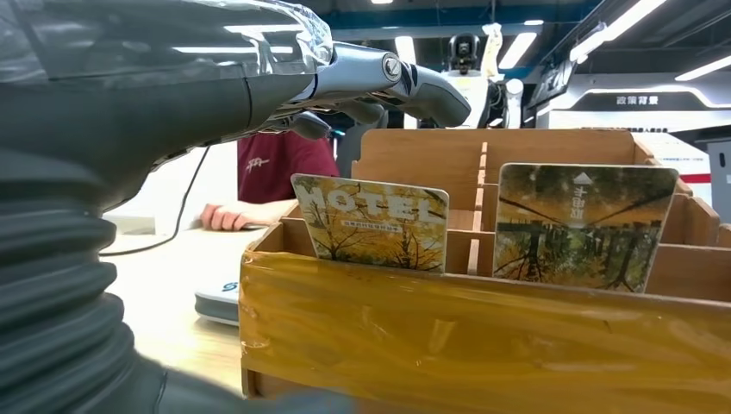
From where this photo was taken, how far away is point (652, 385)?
11.7 cm

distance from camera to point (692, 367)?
11.4 cm

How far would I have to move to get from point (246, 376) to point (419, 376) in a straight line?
7.7 cm

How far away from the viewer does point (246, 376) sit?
16.2 cm

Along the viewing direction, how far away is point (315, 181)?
12.2 cm

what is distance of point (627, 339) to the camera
11.8 cm

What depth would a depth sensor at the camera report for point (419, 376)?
13.8 cm

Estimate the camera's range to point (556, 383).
12.4 cm

